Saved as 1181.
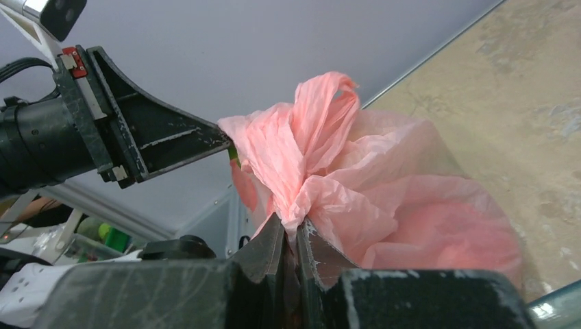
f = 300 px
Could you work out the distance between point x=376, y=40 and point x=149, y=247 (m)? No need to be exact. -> 0.44m
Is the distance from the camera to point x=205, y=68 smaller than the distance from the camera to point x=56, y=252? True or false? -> true
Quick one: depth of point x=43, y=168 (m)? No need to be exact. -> 0.20m
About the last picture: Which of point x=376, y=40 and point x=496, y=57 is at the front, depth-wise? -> point x=496, y=57
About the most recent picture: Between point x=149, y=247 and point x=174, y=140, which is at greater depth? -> point x=149, y=247
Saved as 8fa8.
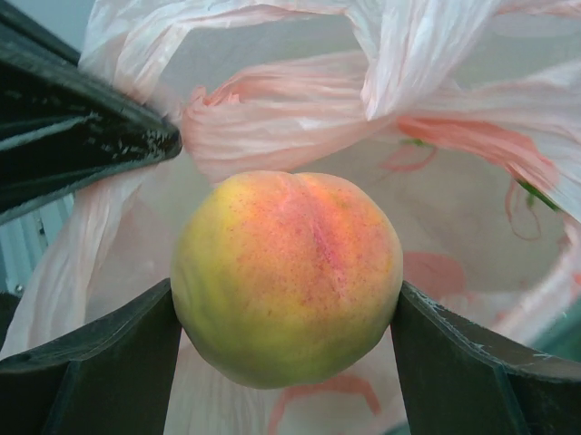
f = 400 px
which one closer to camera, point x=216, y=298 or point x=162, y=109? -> point x=216, y=298
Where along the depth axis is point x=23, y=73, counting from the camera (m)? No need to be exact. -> 0.10m
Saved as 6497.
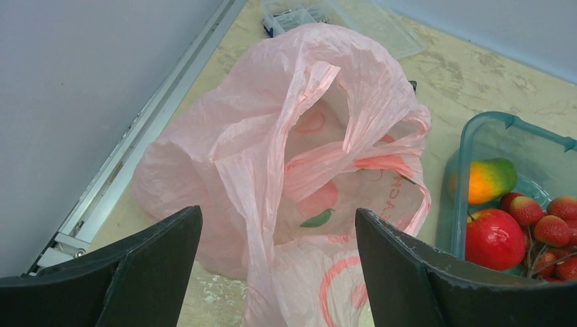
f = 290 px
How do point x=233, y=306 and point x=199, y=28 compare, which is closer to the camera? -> point x=233, y=306
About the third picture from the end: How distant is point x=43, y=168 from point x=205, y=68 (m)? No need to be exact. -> 0.32m
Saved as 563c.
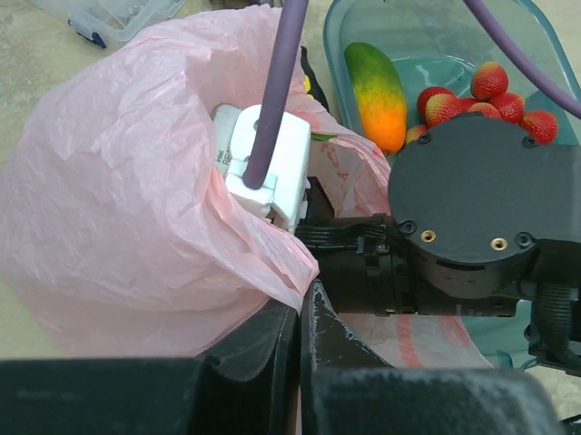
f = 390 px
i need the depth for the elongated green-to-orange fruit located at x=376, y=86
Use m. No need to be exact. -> 0.36m
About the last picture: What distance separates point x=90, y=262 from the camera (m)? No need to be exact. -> 0.14m
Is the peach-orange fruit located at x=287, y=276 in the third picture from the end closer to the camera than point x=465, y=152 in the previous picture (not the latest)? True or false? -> true
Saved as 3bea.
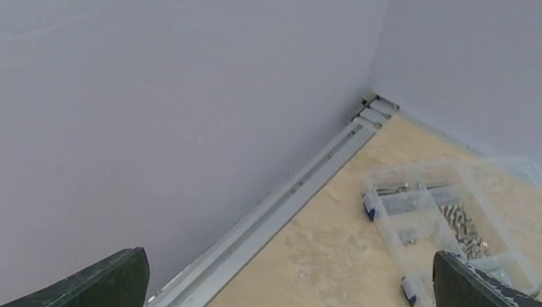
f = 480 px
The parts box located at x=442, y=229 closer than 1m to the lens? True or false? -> true
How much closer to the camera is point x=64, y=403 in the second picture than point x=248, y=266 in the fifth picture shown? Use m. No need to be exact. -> 0.46m
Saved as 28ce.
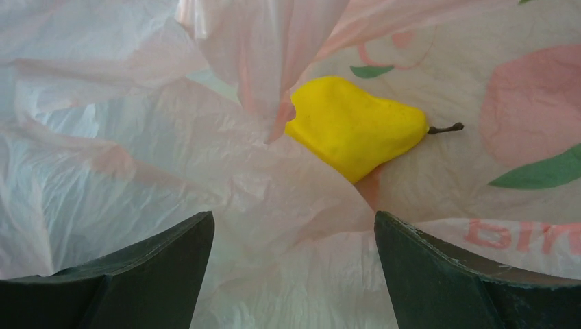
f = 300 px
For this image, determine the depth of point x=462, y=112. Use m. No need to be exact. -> 0.18m
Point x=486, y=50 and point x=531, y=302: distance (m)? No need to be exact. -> 0.17m
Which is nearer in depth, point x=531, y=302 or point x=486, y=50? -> point x=531, y=302
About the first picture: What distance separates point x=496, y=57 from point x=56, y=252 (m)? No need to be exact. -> 0.79m
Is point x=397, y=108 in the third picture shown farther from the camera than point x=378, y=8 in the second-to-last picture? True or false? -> false
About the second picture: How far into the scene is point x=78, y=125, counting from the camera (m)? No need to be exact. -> 0.12m
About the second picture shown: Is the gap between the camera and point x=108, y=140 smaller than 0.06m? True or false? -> false
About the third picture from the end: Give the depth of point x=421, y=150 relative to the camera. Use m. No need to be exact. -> 0.15m
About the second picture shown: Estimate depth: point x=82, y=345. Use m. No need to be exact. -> 0.08m
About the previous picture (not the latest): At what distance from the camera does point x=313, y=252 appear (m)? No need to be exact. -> 0.54m
